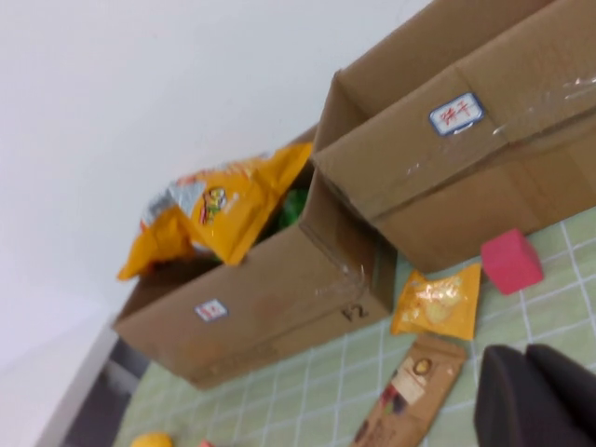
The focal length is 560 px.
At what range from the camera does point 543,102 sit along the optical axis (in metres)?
0.453

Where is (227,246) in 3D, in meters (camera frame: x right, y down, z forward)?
(-0.070, 0.010, 0.574)

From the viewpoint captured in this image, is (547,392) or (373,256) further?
(373,256)

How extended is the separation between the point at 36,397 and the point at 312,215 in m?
0.691

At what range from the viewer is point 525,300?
49.9cm

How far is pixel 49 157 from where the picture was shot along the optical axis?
832mm

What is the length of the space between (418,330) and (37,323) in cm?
83.4

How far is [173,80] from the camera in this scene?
715 millimetres

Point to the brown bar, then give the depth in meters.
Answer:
(410, 392), 0.494 meters

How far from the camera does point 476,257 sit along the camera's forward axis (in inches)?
22.79

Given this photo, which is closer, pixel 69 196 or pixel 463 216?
pixel 463 216

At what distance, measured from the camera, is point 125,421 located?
843 millimetres

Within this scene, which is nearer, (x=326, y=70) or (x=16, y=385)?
(x=326, y=70)

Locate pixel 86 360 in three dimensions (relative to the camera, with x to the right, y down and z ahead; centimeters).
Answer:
(-35.5, 21.1, 96.2)

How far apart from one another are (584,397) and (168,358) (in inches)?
25.81

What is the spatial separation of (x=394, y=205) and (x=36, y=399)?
0.747 metres

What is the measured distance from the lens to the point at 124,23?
680mm

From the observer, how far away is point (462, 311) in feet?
1.696
